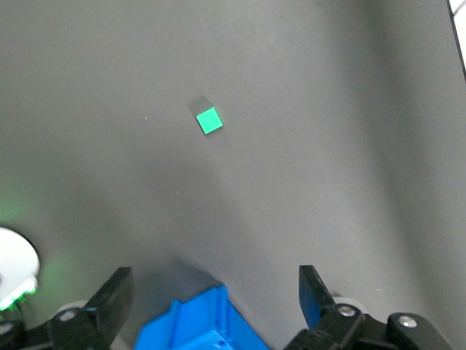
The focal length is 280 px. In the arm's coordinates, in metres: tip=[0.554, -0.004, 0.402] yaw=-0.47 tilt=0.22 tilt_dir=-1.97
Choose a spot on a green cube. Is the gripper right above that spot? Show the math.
Green cube: pixel (210, 120)
Going straight down, the gripper lands at: (225, 147)
Offset right in the picture ≈ -0.026 m
Offset up in the picture ≈ 0.055 m
Picture right, in the arm's axes = (cos(yaw), sin(yaw)) = (cos(-0.47), sin(-0.47)) = (0.892, -0.453)
Picture up, in the arm's axes = (-sin(yaw), cos(yaw)) = (0.453, 0.892)
Move = offset right · picture right + offset up · picture up = -0.026 · (0.892, -0.453) + 0.055 · (0.453, 0.892) = (0.002, 0.061) m
Goal = tip + move = (0.554, -0.004) + (0.002, 0.061) = (0.556, 0.057) m
Distance to move = √(0.002² + 0.061²) = 0.061 m
Lined up (within 0.02 m)? 0.061 ≥ 0.02, so no
